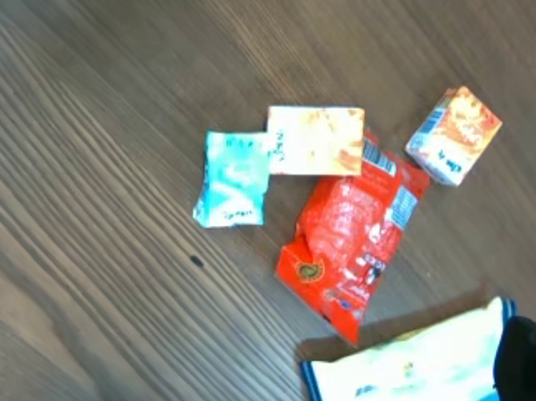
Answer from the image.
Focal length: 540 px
Q: From the fingertips, how far forward (along the gripper axis) is the red pouch at <335, 257>?
A. 0.136 metres
B. 0.281 metres
C. 0.195 metres
D. 0.094 metres
A: B.
Q: How far left or right of the fingertips is the orange carton at <450, 140>?
A. 0.193 metres left
B. 0.193 metres right
A: B.
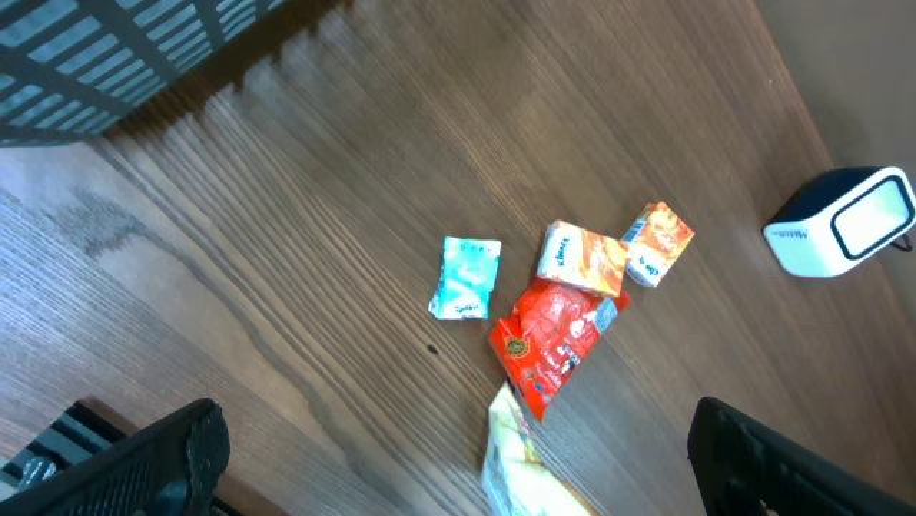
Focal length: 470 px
Q: From the fingertips, how far forward (along the gripper axis) is the orange carton at <660, 235>?
A. 0.360 metres
B. 0.172 metres
C. 0.119 metres
D. 0.249 metres
A: A.
Q: How far left or right of the fingertips is the red pouch at <546, 337>?
A. 0.080 metres right
B. 0.080 metres left
A: A.
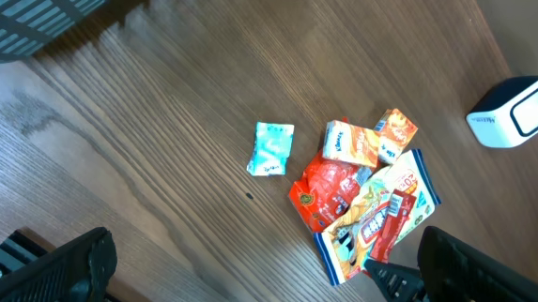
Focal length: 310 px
Q: From the fingertips, how far forward (along the gripper axis) is the red stick packet at <403, 200>?
A. 0.590 metres
B. 0.312 metres
A: B.
Q: How far left or right of the fingertips is the orange carton at <396, 128>?
A. 0.199 metres left
B. 0.199 metres right
A: B.
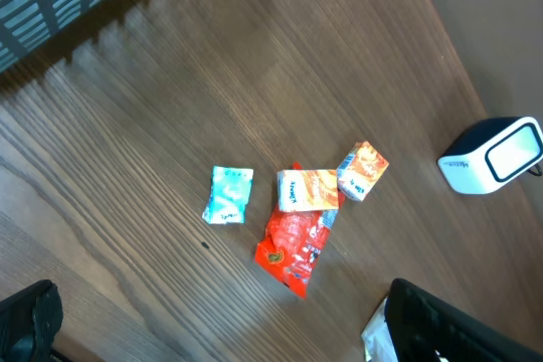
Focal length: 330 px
Q: From the fingertips, how far forward (along the gripper axis) is the red pouch at <291, 245>?
A. 0.280 metres
B. 0.074 metres
C. 0.144 metres
A: A.
Q: How far left or right of the fingertips is the orange carton at <360, 170>?
A. 0.196 metres right
B. 0.196 metres left
A: A.
